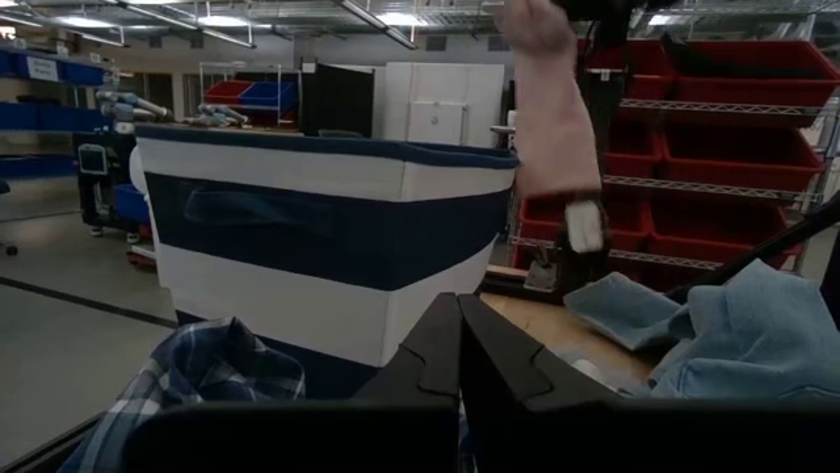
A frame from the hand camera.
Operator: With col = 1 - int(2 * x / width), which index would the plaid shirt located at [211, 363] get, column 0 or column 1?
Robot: Column 1
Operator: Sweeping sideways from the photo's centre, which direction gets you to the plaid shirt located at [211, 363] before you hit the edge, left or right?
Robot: Left
